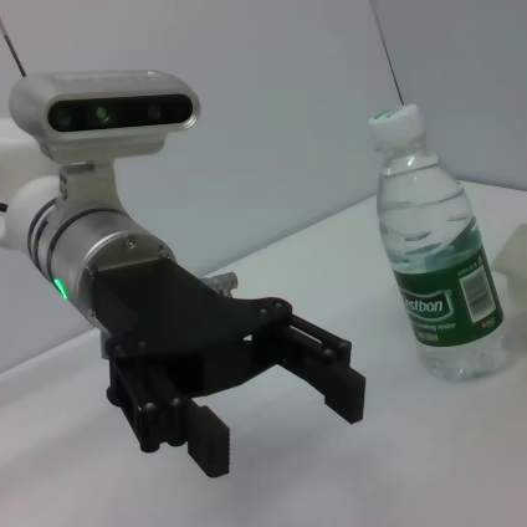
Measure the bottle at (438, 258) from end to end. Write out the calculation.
Real size ≈ 18.2 cm
Edges: (389, 110), (477, 376)
Apparent size = √((477 − 389)² + (376 − 110)²) = 280 px
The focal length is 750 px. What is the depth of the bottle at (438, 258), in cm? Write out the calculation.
Depth = focal length × real size ÷ apparent size = 750 × 18.2 ÷ 280 = 48.8 cm
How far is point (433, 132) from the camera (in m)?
0.899
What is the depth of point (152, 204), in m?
0.855
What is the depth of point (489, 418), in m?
0.452
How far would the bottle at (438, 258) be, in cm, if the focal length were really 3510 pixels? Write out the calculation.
Depth = focal length × real size ÷ apparent size = 3510 × 18.2 ÷ 280 = 228.2 cm
